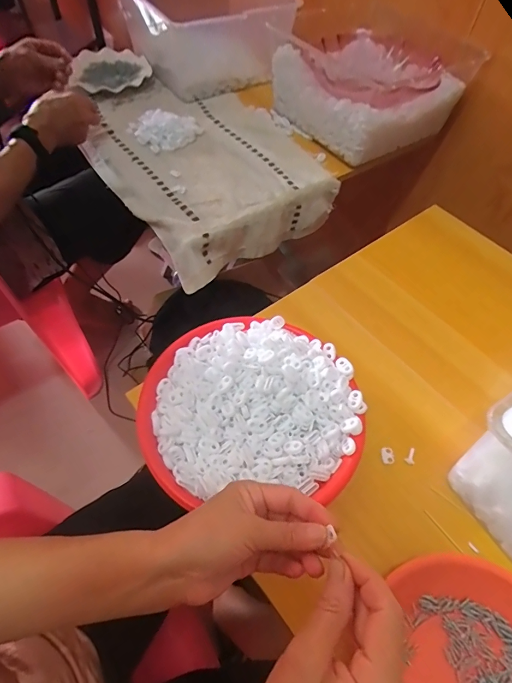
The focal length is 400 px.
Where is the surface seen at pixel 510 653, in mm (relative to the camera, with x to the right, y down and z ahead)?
(220, 271, 346)

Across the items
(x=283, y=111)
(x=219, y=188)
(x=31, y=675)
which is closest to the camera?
(x=31, y=675)

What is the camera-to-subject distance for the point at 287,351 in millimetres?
458

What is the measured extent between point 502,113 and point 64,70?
2.424 feet

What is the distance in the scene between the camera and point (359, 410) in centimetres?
43.3

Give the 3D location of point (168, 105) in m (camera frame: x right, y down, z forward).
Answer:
(-0.166, -0.446, 0.768)

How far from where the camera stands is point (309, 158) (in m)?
0.708

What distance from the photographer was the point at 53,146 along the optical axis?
618mm

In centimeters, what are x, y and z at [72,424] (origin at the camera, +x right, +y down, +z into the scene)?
(-43.7, 19.9, 94.3)

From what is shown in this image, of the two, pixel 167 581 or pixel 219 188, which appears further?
pixel 219 188

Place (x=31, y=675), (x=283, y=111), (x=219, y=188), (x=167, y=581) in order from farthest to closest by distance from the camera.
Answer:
1. (x=283, y=111)
2. (x=219, y=188)
3. (x=31, y=675)
4. (x=167, y=581)

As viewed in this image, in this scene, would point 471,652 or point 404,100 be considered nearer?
point 471,652

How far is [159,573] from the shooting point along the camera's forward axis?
26.7cm

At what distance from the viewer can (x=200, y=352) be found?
18.20 inches

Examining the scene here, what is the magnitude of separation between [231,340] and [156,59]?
0.688m

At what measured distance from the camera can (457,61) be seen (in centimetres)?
68.4

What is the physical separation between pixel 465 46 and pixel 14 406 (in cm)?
112.8

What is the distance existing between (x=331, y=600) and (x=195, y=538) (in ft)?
0.314

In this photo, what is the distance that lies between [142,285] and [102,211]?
0.610 meters

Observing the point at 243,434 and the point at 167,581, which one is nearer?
the point at 167,581

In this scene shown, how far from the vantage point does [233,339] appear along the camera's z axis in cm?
46.2

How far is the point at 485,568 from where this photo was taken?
1.195 feet

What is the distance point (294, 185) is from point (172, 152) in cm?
21.8
